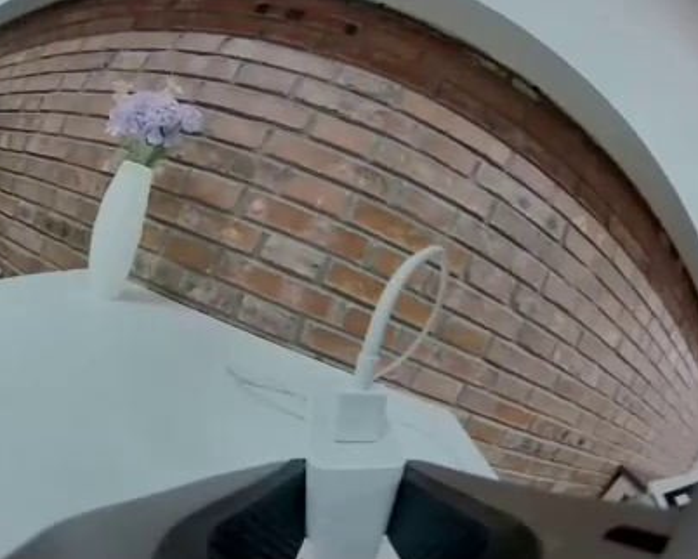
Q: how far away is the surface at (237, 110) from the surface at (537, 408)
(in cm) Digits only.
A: 93.2
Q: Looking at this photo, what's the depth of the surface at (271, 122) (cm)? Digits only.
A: 45.3
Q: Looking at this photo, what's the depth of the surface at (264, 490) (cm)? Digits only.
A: 6.0
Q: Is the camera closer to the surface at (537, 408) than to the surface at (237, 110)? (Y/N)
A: N
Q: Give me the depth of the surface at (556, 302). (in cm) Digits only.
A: 50.5
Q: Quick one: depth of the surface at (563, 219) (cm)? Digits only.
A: 49.3
